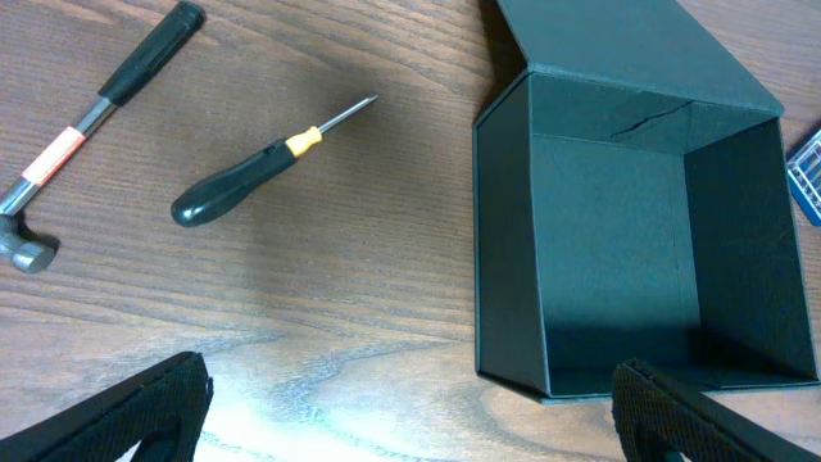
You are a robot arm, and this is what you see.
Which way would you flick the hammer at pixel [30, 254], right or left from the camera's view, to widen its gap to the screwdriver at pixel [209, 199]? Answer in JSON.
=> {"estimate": "left"}
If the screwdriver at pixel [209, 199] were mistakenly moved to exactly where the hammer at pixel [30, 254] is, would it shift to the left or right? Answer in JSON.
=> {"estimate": "left"}
